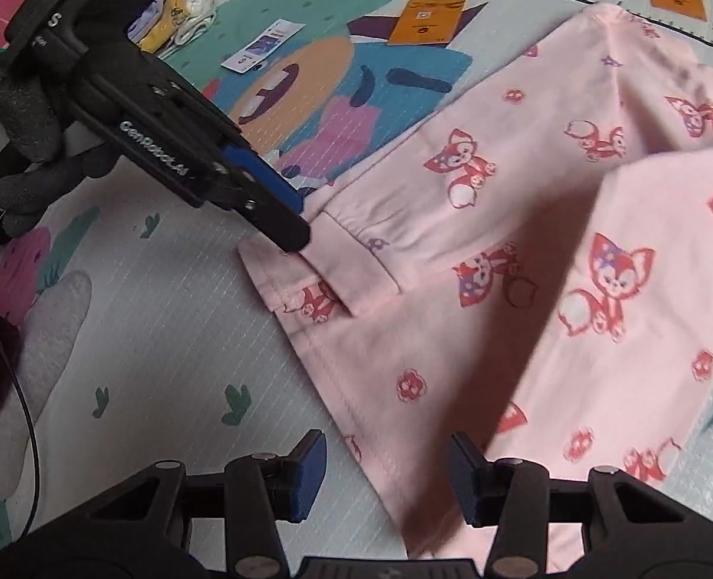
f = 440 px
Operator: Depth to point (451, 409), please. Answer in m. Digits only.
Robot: 0.207
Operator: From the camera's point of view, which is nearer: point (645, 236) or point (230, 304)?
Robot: point (645, 236)
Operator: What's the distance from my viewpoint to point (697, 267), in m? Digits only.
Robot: 0.160
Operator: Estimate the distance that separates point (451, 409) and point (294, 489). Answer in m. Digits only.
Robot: 0.127
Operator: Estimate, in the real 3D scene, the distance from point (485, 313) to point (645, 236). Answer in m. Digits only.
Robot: 0.091
